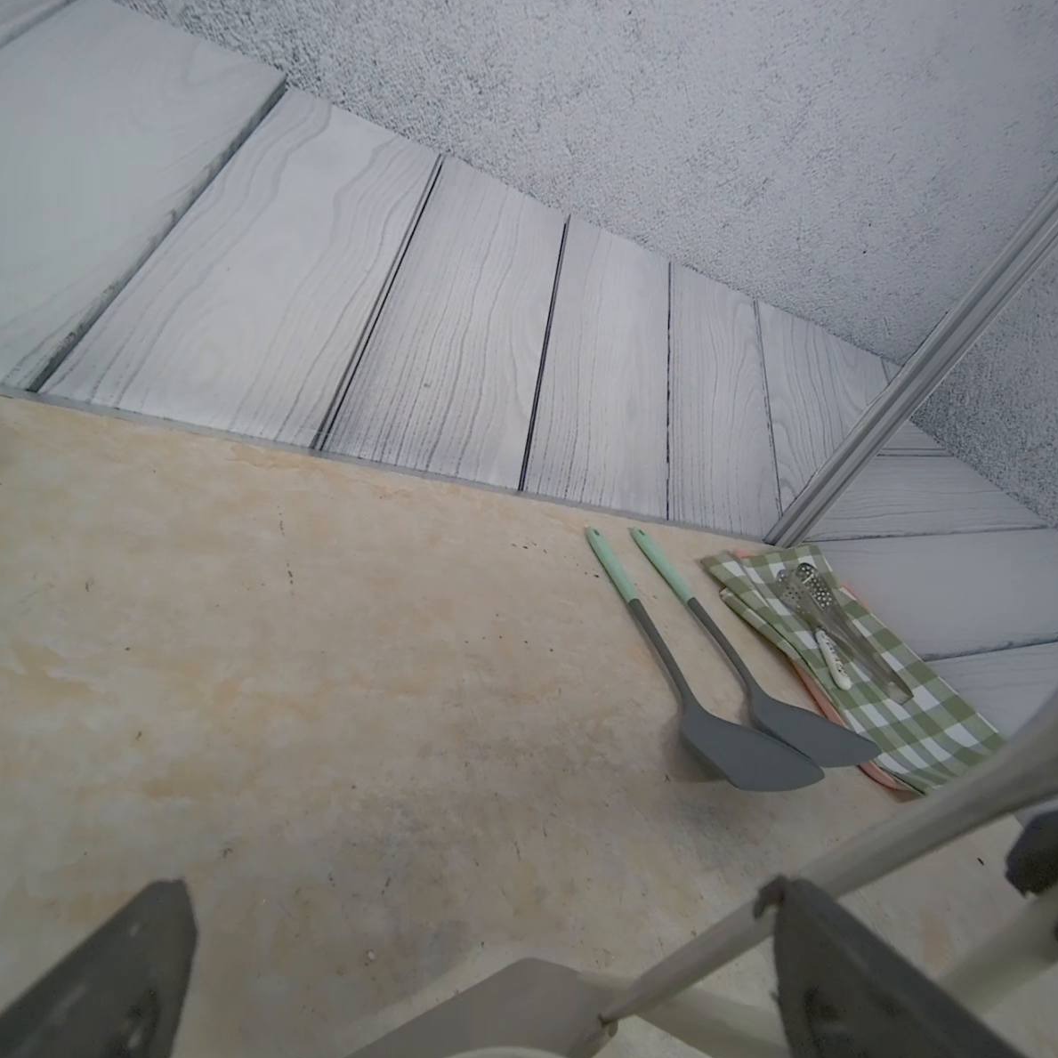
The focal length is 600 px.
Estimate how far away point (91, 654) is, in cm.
32.7
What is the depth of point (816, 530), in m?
0.846
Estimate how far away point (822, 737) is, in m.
0.505
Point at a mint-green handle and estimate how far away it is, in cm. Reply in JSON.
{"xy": [646, 544], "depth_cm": 66.8}
